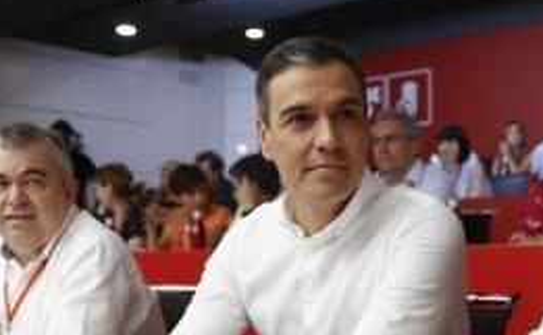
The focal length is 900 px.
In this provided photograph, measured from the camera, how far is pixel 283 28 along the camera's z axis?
9813 mm

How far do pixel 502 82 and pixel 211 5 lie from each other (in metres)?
2.94

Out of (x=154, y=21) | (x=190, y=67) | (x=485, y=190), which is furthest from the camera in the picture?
(x=190, y=67)

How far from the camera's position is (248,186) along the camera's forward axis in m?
5.31

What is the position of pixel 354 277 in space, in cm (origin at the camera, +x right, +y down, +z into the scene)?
(17, 23, 187)

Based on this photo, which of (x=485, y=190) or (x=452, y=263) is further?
(x=485, y=190)

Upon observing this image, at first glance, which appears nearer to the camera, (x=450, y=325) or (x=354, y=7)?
(x=450, y=325)

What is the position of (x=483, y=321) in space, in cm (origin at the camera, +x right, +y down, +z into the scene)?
(43, 31, 180)

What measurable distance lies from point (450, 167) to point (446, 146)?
0.61ft

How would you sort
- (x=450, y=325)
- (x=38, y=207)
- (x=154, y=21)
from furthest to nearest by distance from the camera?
(x=154, y=21), (x=38, y=207), (x=450, y=325)

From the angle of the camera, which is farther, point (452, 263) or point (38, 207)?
point (38, 207)

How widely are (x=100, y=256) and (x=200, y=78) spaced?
33.1 ft

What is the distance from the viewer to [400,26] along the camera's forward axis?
9669mm

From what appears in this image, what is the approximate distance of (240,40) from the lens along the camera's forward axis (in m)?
10.8

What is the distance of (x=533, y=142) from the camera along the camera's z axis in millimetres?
8488

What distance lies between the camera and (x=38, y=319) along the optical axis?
2.40 m

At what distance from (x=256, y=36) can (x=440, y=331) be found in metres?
8.85

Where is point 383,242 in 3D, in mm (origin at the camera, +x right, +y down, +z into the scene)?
(232, 155, 1855)

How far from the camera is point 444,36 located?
9324mm

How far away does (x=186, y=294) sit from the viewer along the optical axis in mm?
2587

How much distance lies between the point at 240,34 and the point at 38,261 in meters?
8.09

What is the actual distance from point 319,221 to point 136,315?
70 cm

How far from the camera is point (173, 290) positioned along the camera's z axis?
104 inches
